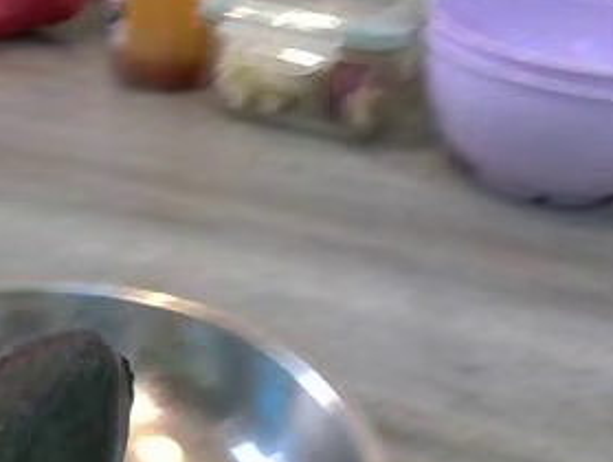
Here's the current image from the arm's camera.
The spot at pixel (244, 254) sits 342 millimetres from the camera.
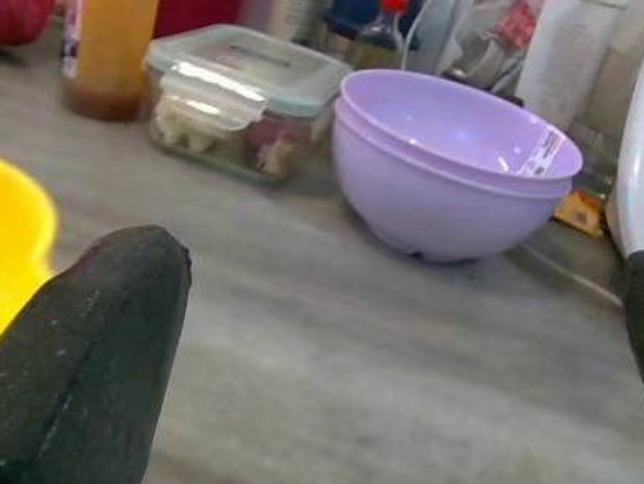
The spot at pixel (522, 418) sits 276 millimetres from the camera.
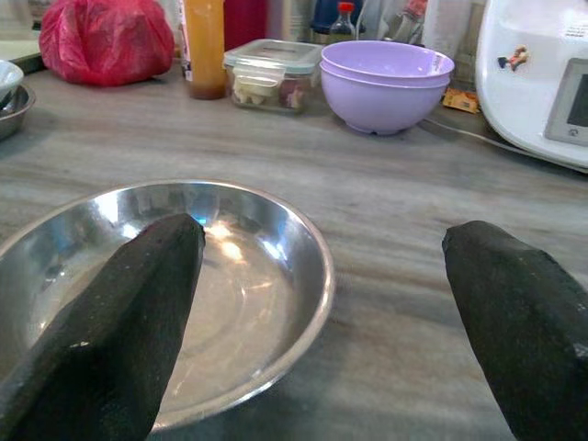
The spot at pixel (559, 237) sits 275 millimetres from the camera.
